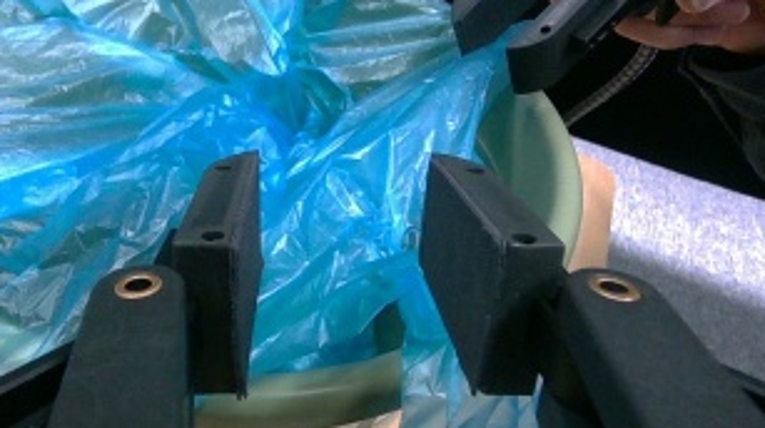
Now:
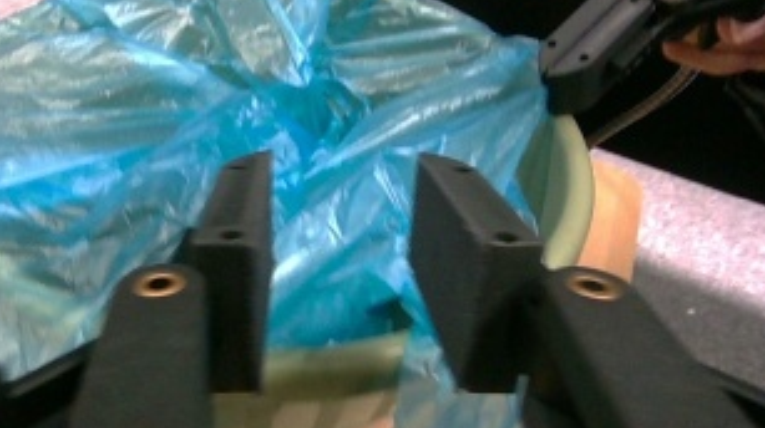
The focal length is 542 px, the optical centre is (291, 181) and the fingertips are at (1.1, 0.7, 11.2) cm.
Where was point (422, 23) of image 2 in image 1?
[401, 8]
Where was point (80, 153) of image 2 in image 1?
[32, 158]
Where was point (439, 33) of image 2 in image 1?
[420, 19]
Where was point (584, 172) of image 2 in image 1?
[570, 164]
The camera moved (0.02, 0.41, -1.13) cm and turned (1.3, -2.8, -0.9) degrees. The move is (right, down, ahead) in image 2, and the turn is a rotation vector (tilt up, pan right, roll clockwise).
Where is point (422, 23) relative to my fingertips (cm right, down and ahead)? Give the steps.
Match in image 1: (401, 8)
Lens distortion: small
Corrected for the turn = (401, 8) rotated by (-1.3, 2.8, 0.9) degrees = (431, 22)
Shift in x = 431 − 422 = 9 px, too small to triangulate
Depth by eye ≈ 24.5 cm
Right of the camera = (x − centre x) × depth / focal length = (422 − 291) × 24.5 / 542 = 5.9 cm
Down from the camera = (y − centre y) × depth / focal length = (23 − 181) × 24.5 / 542 = -7.1 cm
Offset = (right, down, depth) − fingertips = (5.9, -7.1, 24.5) − (1.1, 0.7, 11.2) = (4.8, -7.8, 13.3) cm
If I closed now, would that point be between the fingertips? no
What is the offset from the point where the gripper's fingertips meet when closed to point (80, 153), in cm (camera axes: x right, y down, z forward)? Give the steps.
Match in image 1: (32, 158)
Lens distortion: small, but the point shifts too little to triangulate reliably
Depth by eye ≈ 15.7 cm
Right of the camera = (x − centre x) × depth / focal length = (80 − 291) × 15.7 / 542 = -6.1 cm
Down from the camera = (y − centre y) × depth / focal length = (153 − 181) × 15.7 / 542 = -0.8 cm
Offset = (right, down, depth) − fingertips = (-6.1, -0.8, 15.7) − (1.1, 0.7, 11.2) = (-7.2, -1.5, 4.5) cm
If I closed now, would that point be between the fingertips? no
